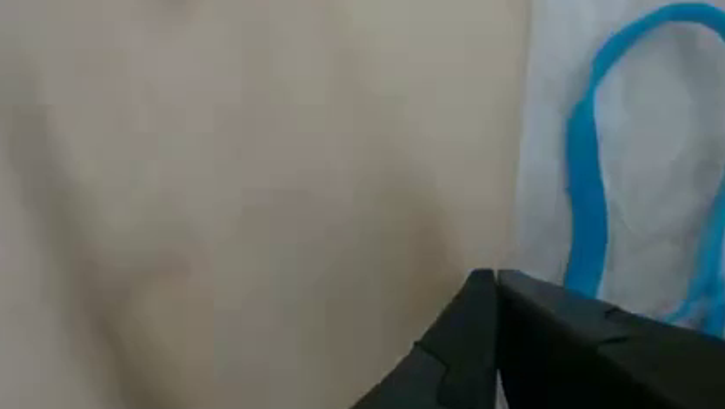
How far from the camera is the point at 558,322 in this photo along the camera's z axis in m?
0.07

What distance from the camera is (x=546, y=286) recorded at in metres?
0.09

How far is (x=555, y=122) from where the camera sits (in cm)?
10.5

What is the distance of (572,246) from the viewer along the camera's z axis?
10.5 centimetres

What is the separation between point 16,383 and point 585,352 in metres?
0.10

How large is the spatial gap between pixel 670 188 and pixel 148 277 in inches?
3.88

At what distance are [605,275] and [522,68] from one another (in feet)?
0.14

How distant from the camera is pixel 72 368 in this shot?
3.97 inches

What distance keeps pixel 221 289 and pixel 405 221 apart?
1.33 inches

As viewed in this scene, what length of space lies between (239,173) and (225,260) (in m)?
0.02

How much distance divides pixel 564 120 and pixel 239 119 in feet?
0.20

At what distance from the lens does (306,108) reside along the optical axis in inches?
4.08

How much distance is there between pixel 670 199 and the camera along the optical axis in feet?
0.34

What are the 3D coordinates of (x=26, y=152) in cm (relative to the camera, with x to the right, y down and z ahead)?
(-6.0, -0.9, 11.0)

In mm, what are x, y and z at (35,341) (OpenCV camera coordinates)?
(-54, 23, 102)

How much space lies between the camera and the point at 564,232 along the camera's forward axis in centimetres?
10.6

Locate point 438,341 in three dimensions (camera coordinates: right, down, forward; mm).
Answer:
(10, 19, 76)

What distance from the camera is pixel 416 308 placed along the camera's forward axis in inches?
3.89
